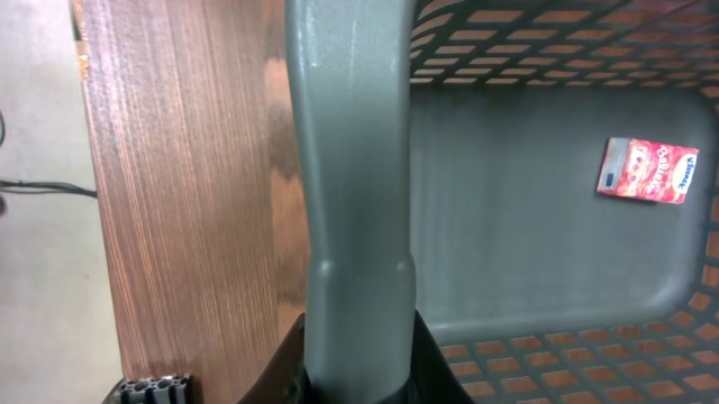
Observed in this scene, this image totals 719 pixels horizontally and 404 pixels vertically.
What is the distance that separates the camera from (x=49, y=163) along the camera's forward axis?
0.998 metres

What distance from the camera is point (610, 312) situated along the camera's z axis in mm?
368

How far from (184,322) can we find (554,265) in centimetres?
35.5

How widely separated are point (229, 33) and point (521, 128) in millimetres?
268

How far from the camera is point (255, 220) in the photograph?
33.5 centimetres

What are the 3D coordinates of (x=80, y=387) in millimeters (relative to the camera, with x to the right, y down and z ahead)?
(-847, 560, 1090)

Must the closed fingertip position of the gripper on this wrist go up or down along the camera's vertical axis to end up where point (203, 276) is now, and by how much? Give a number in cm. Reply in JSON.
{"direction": "down", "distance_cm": 3.5}

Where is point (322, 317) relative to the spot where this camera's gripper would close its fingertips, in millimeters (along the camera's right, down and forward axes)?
(-6, -13, -31)

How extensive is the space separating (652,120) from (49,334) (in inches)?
57.44

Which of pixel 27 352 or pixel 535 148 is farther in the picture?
pixel 27 352

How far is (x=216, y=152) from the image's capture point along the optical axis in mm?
322

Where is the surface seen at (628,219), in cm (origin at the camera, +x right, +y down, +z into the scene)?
(26.3, 1.6, 35.4)

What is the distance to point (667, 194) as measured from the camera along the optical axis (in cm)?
34.3

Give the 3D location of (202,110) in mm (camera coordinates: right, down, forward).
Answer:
(-137, -80, 315)

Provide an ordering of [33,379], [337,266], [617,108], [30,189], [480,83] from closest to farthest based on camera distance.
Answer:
1. [337,266]
2. [480,83]
3. [617,108]
4. [30,189]
5. [33,379]

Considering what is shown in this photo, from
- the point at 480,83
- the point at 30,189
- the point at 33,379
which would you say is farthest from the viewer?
the point at 33,379

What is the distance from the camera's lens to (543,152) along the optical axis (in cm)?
33.1

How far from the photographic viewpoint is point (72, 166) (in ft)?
3.305

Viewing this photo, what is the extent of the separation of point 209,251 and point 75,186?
0.955 m

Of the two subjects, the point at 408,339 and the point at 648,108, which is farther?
the point at 648,108

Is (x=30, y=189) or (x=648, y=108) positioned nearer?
(x=648, y=108)

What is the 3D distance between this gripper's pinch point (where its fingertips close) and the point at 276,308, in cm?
27.6

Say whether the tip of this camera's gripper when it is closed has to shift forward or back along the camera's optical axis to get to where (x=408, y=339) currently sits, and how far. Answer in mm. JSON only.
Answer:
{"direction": "back", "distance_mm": 28}

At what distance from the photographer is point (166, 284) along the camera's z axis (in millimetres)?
332

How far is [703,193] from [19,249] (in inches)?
57.57

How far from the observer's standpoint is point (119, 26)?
0.971ft

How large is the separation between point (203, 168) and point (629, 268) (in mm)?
423
